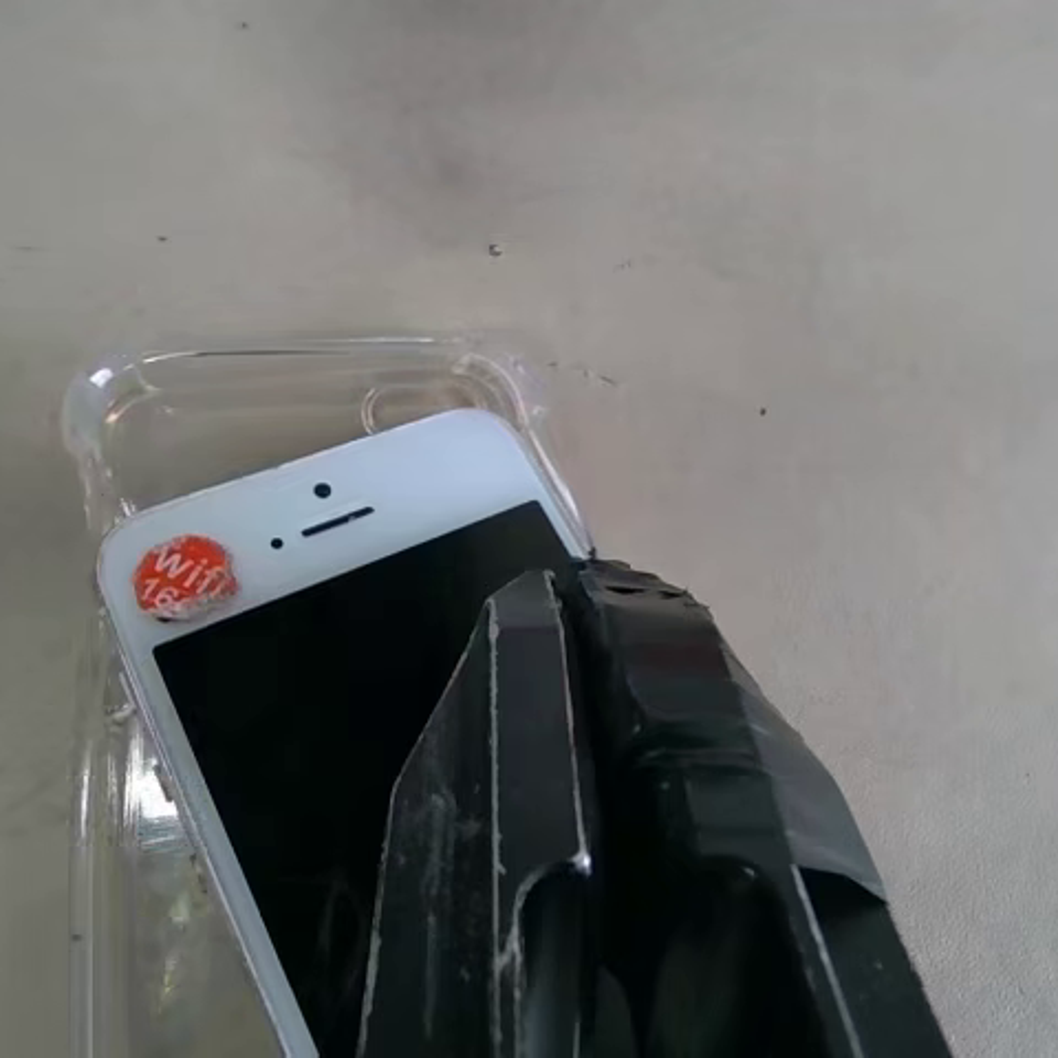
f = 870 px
Hey, how wide's the red sticker at (184, 574)? Give it in cm. A rough figure will do.
roughly 1 centimeter
What depth would a depth sensor at the camera report for the red sticker at (184, 574)? Give it in cm. A rough figure will do.
roughly 10 centimeters
Please tell me the depth of the white smartphone at (296, 605) as seen from the camera. Give it in cm. A rough figure will do.
roughly 10 centimeters
